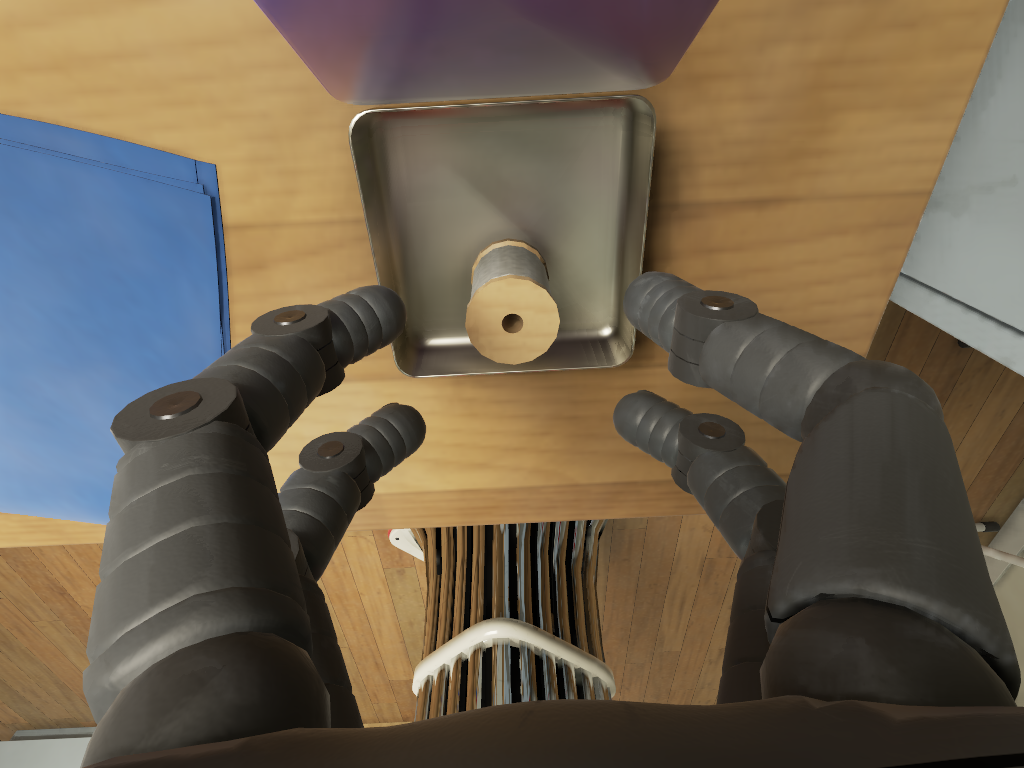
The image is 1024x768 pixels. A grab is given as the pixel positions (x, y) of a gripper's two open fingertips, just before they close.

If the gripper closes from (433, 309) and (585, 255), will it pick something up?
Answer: Yes

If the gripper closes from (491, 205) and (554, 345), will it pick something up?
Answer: Yes

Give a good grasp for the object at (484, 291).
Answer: [[440, 291], [581, 281]]

